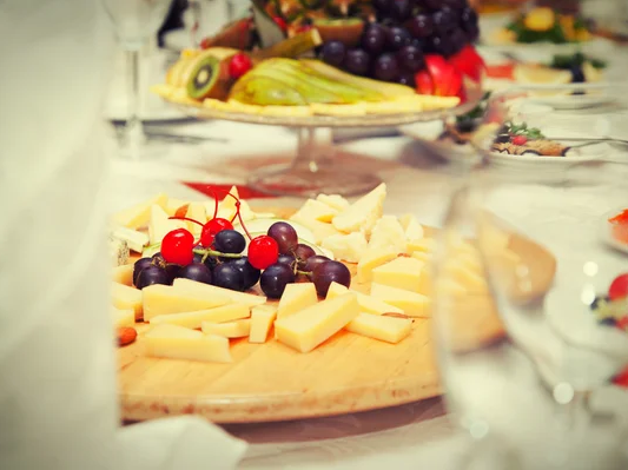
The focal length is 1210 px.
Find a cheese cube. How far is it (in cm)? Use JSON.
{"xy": [204, 316], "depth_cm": 73.4}
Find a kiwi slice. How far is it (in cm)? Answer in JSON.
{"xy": [204, 79], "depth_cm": 123.4}
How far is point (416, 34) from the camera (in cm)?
128.9
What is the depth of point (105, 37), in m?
0.483
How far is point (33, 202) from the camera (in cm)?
47.0
